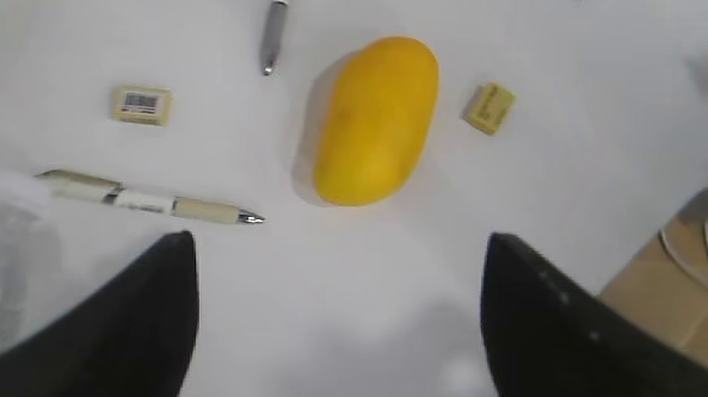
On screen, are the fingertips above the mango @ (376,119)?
no
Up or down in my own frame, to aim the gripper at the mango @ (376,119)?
down
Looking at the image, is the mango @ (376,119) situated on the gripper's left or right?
right
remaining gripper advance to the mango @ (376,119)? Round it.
22 centimeters
